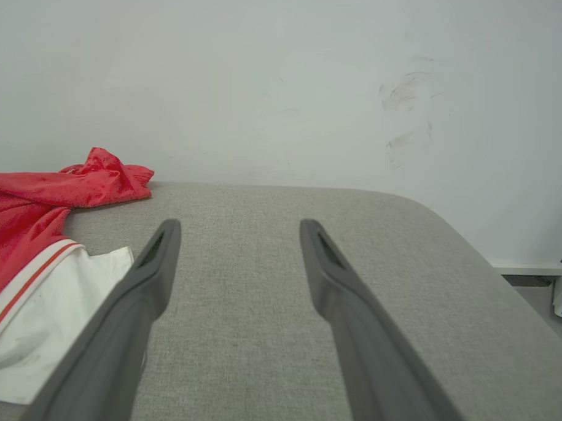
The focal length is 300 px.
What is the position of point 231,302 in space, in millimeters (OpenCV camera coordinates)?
(-39, 73, 235)

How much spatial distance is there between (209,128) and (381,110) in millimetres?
314

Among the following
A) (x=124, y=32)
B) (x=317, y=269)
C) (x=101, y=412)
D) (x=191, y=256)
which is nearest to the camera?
(x=101, y=412)

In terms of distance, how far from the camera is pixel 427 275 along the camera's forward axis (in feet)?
1.013

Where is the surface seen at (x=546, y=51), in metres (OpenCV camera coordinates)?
(0.451, -0.270, 0.550)

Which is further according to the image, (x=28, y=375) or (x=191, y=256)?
(x=191, y=256)

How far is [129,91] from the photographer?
49.6 centimetres

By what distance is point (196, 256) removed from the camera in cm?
27.2

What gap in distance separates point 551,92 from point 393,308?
1.938 ft

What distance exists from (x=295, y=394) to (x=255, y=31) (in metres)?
0.500

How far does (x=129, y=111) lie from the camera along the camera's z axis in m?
0.512

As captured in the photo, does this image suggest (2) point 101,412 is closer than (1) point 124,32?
Yes

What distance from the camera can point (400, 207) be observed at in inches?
17.33

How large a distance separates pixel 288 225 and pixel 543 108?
0.579 meters

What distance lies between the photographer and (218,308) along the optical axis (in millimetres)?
228

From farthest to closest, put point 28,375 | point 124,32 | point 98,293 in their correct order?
point 124,32 → point 98,293 → point 28,375

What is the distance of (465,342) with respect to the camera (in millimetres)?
247

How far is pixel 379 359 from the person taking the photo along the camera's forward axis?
6.5 cm

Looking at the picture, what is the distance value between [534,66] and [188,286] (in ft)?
2.229

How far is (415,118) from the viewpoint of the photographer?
0.585m

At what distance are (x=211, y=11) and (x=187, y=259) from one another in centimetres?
40.6

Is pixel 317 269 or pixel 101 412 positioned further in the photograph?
pixel 317 269

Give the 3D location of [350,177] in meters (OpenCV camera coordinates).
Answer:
(0.138, -0.067, 0.632)
